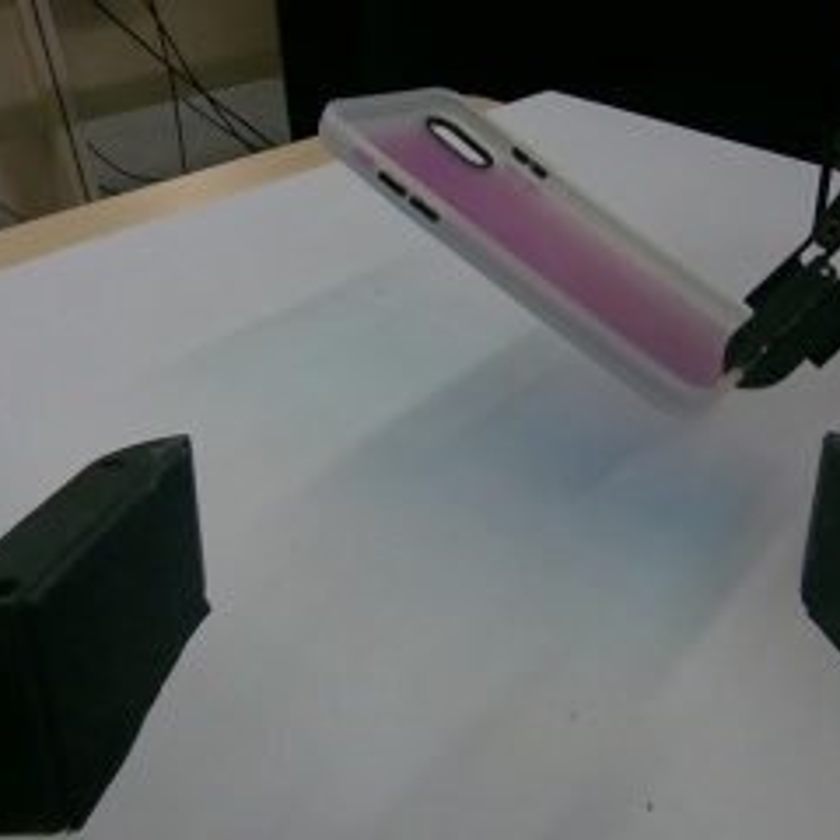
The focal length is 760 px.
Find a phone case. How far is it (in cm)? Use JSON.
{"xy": [526, 225], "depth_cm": 24.5}
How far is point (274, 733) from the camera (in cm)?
20.5
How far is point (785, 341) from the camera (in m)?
0.217
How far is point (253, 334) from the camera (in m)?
0.357
